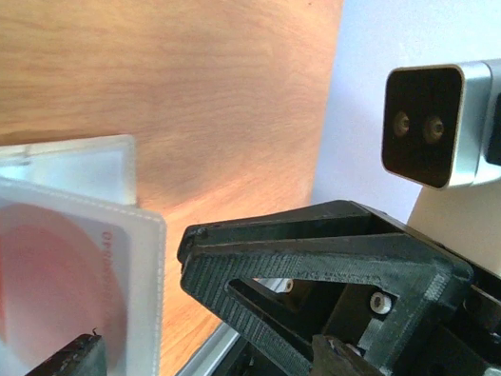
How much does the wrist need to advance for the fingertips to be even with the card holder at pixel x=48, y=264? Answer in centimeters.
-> 1.1 cm
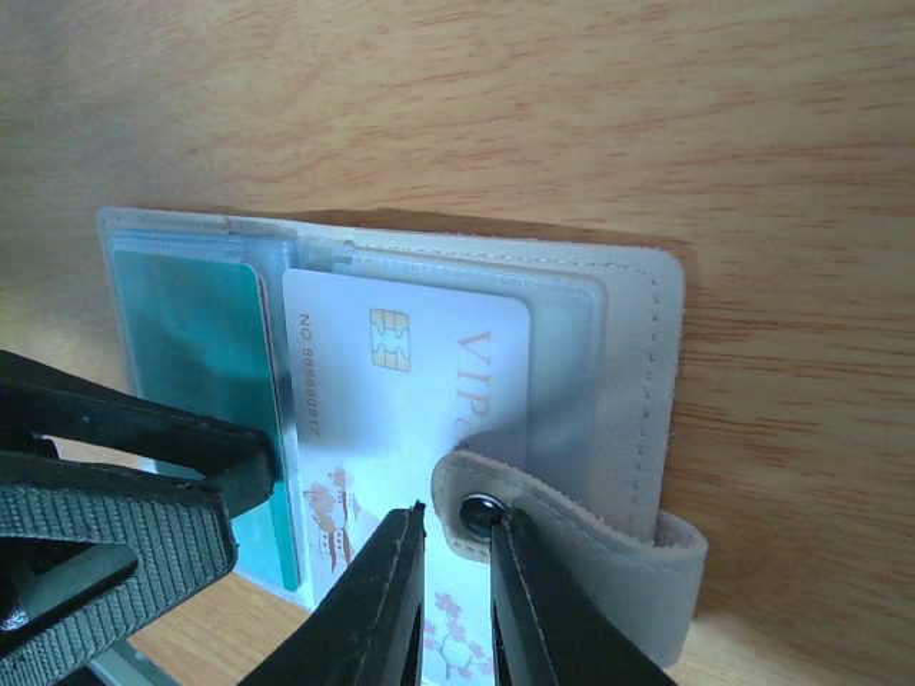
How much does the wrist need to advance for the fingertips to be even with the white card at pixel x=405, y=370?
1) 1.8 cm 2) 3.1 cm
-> 1
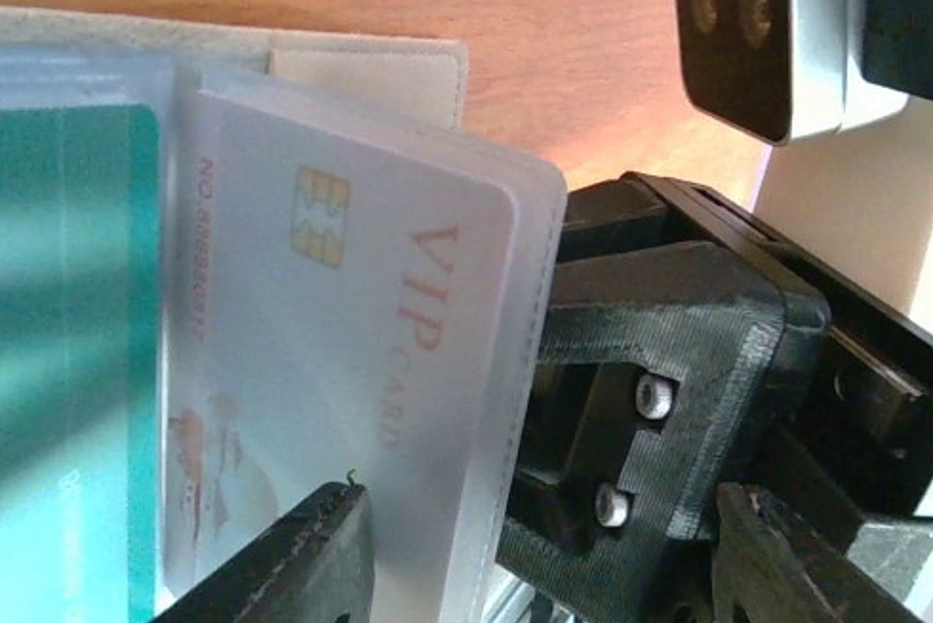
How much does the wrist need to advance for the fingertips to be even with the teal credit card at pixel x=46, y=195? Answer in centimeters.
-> 1.1 cm
